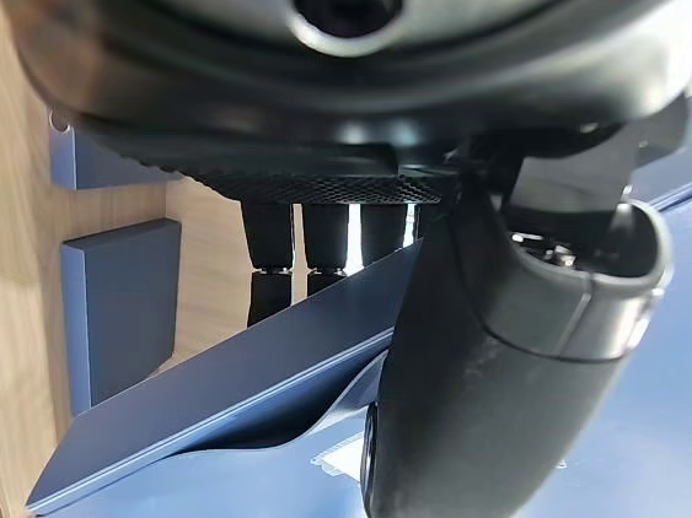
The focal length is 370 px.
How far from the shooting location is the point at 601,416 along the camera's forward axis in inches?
5.30

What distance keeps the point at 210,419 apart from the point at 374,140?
4.08 inches

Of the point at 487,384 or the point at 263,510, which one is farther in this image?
the point at 263,510

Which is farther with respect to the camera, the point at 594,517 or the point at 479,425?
the point at 594,517

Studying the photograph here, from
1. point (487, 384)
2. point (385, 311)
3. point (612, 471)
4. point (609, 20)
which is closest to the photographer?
point (609, 20)

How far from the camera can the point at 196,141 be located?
0.064 m

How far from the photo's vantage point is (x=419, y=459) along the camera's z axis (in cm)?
8.2

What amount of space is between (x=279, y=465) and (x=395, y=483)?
8.6 centimetres

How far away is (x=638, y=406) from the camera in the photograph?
0.441 feet

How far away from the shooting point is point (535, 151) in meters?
0.057

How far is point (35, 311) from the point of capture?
0.500 m

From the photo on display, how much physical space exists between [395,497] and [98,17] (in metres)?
0.107

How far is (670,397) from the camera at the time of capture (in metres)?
0.134

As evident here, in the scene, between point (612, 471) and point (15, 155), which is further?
point (15, 155)

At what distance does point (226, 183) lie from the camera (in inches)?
3.57

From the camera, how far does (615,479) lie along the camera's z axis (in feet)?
0.517

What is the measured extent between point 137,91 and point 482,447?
0.088 meters

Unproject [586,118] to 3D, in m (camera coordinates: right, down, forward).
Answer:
(0.035, -0.021, 0.054)

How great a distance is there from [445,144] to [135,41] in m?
0.047

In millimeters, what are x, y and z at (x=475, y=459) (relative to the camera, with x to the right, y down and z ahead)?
(27, 42, 76)

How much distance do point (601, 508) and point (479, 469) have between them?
15.5 cm

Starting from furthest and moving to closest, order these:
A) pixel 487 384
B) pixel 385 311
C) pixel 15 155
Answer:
pixel 15 155 → pixel 385 311 → pixel 487 384

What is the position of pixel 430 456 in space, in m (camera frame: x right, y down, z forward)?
(0.019, 0.043, 0.080)
